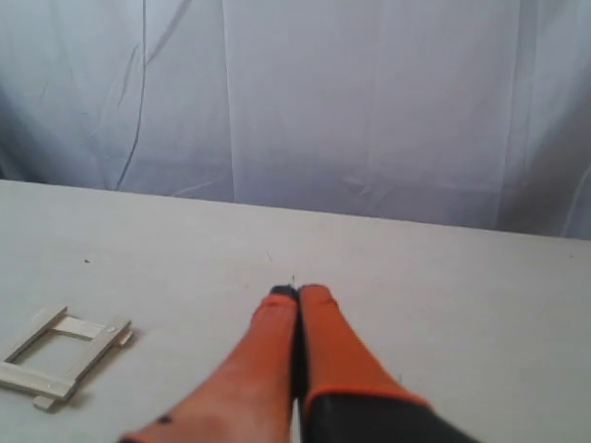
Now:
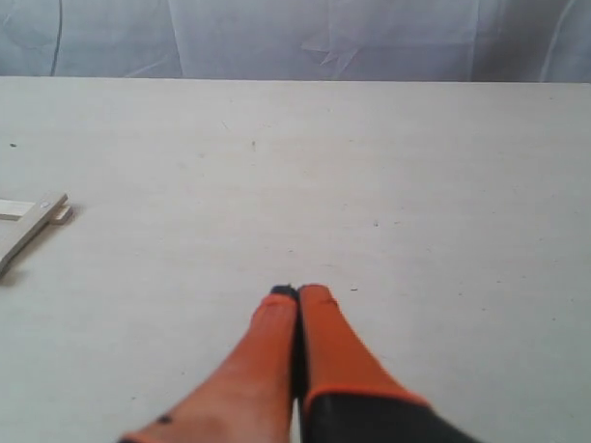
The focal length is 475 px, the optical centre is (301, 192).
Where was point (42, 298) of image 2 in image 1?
[103, 425]
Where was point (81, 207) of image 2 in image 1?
[141, 333]
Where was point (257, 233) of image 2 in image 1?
hidden
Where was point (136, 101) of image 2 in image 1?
[194, 223]
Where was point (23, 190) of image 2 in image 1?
[93, 309]
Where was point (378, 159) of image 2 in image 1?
[405, 309]
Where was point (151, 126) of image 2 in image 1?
[205, 252]
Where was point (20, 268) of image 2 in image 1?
[85, 391]
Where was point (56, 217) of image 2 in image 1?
[120, 342]
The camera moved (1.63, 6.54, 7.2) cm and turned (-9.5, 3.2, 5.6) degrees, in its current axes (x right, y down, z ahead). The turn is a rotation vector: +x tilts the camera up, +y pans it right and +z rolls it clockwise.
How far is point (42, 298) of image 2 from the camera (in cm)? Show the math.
Match in image 1: (103, 425)
Lens distortion: small
With the camera's turn undone = (103, 425) rotated by (9.5, -3.2, -5.6) degrees = (105, 356)
Shift in x = 105 - 42 = 63 px
Pixels from centre = 105 - 301 = -196 px
Depth = (focal length * move right - pixels from centre * move ahead) / shift = (475 * 1.63 - (-196) * 7.2) / 63 = (774.25 - (-1411.2)) / 63 = 2185.45 / 63 = 34.7 cm
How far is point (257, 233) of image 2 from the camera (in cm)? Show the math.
Match in image 1: hidden, so can't triangulate
Depth ≈ 40.5 cm
